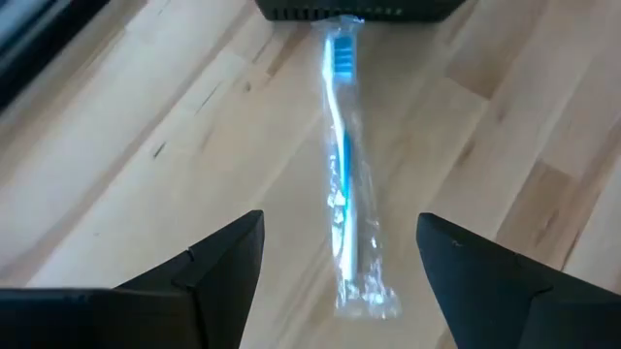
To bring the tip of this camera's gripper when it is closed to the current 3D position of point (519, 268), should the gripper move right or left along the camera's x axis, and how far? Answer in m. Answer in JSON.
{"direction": "right", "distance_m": 0.034}

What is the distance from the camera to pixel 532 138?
207mm

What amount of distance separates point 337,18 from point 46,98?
8.23 inches

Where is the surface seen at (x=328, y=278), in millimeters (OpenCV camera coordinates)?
(10, 61, 188)

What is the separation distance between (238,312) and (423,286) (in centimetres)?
13.8

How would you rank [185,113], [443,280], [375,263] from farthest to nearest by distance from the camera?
[185,113] → [375,263] → [443,280]

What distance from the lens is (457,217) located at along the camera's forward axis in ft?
0.642

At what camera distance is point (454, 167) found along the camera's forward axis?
0.203m

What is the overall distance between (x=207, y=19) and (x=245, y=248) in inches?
8.05

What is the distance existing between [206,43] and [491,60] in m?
0.203

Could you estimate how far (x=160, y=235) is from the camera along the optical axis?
7.65 inches

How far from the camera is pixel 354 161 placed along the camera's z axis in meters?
0.205

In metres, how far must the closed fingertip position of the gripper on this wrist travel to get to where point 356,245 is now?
0.086

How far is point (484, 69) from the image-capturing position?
218 millimetres

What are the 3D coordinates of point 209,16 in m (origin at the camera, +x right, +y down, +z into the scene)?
(-0.076, -0.118, 0.229)

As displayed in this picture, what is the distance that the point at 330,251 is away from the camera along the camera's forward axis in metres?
0.192

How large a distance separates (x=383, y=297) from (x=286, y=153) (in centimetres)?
10.7

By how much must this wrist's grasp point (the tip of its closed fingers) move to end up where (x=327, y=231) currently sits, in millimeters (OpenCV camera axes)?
(-1, 14, 85)

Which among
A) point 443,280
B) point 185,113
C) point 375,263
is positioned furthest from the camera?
point 185,113

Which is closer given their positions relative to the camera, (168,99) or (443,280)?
(443,280)

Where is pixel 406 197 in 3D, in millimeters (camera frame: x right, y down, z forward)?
(59, 12, 199)

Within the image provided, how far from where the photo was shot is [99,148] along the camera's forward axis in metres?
0.207

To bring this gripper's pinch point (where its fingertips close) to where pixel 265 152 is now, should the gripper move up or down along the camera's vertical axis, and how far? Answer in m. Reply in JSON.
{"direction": "up", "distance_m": 0.035}

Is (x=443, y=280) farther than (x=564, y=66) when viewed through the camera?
No

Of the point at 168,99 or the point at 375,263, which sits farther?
the point at 168,99

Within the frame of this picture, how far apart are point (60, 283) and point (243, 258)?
17.4cm

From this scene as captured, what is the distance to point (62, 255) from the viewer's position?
0.192 metres
